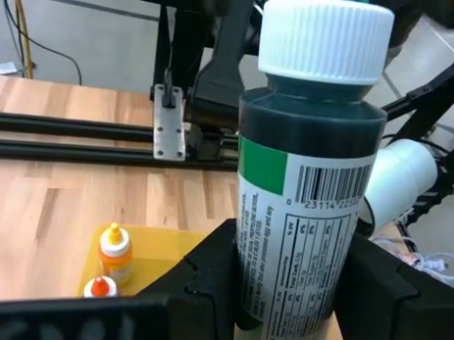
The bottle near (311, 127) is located 5.8 cm from the end effector's fingertips.
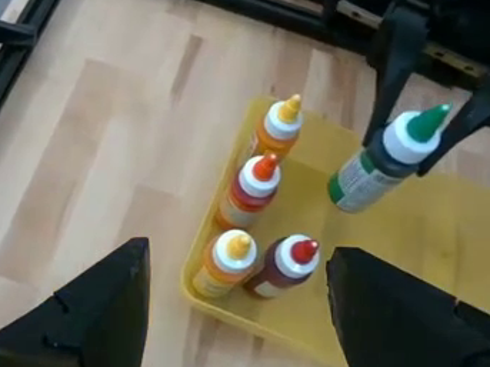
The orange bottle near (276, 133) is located 25.5 cm from the end effector's fingertips.
